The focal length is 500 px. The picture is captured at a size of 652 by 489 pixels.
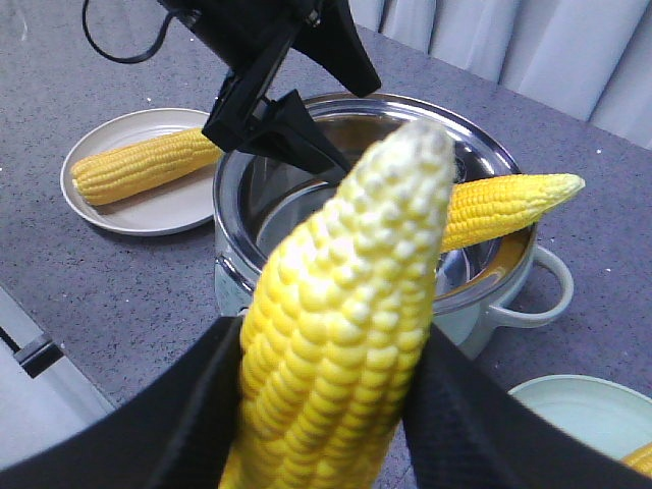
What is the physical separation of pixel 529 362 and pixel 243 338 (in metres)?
0.38

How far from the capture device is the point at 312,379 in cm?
9.6

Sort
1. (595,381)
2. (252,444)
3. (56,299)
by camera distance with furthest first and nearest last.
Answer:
1. (56,299)
2. (595,381)
3. (252,444)

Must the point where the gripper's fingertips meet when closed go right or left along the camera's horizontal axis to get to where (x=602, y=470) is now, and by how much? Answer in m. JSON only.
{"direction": "right", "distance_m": 0.035}

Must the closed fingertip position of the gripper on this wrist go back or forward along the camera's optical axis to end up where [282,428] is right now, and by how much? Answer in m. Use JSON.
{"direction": "back", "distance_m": 0.020}

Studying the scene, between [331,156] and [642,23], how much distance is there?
462 millimetres

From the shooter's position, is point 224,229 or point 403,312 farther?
point 224,229

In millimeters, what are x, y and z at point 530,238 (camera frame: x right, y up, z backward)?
(139, -9, -344)

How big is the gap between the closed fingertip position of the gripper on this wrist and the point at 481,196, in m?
0.25

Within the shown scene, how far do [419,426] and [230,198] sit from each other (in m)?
0.30

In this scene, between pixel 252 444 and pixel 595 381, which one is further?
pixel 595 381

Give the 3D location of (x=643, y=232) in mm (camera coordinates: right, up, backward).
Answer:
(332, -7, -531)

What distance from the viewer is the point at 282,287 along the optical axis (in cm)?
9.9

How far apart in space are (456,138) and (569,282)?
0.15 m

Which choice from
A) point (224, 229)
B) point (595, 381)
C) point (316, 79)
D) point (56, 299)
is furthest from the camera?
point (316, 79)

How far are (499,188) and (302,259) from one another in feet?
0.88

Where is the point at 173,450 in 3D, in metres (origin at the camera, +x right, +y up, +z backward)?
(-0.020, -0.030, -0.067)

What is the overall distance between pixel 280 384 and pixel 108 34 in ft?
2.62

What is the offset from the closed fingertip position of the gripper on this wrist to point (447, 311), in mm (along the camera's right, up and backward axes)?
(74, -22, -186)

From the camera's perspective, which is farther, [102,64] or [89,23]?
[89,23]

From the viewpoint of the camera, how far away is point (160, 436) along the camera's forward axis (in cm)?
6.9

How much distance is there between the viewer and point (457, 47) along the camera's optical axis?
72.4 centimetres

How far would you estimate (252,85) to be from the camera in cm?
28.2

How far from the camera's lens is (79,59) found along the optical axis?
2.329 ft

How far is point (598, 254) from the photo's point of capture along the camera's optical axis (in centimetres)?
50.8

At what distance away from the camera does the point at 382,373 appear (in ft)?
0.31

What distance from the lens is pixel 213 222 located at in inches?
20.13
